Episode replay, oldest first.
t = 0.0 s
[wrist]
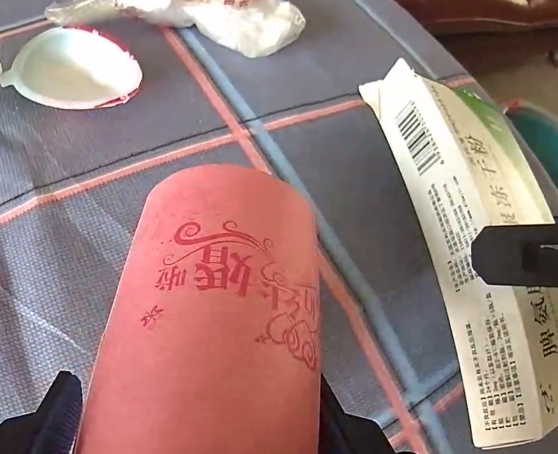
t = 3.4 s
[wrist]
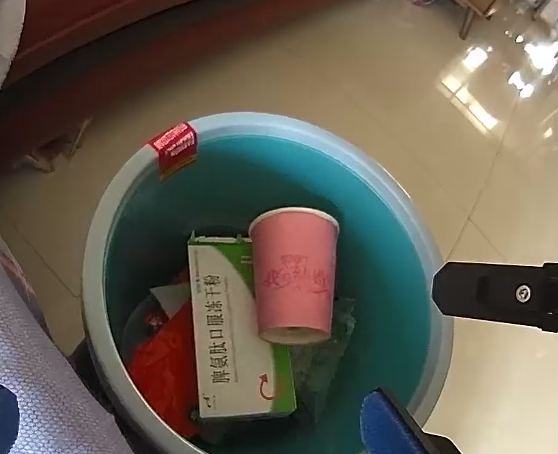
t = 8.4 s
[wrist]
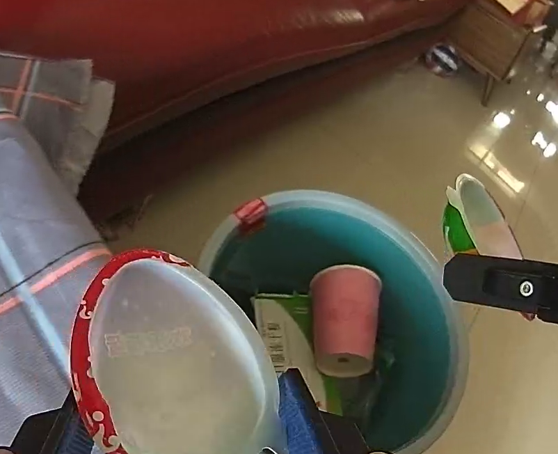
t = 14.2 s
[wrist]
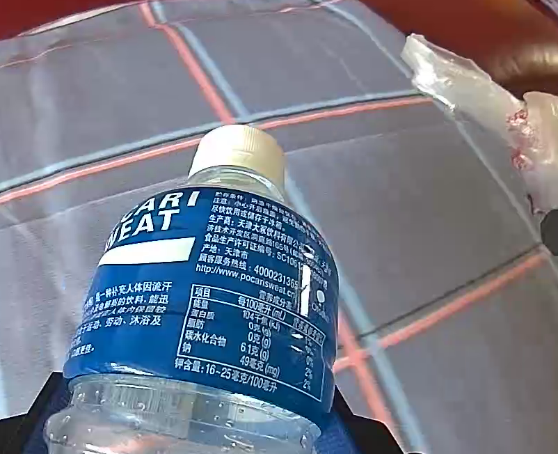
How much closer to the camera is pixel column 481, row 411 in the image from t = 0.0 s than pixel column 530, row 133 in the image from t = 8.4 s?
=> 63.5 in
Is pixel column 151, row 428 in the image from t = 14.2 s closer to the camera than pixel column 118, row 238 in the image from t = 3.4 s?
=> Yes
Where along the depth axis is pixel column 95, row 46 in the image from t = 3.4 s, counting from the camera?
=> 18.1 in
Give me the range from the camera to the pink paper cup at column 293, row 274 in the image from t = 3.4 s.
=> 11.6 in
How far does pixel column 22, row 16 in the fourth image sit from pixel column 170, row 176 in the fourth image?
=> 15.8 in
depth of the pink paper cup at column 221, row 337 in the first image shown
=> 3.1 in
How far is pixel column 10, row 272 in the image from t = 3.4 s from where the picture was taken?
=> 7.6 in
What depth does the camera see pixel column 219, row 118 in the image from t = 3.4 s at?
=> 10.5 in
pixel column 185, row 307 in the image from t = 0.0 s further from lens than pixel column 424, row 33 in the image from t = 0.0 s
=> No
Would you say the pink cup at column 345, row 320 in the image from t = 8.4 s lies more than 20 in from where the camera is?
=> No
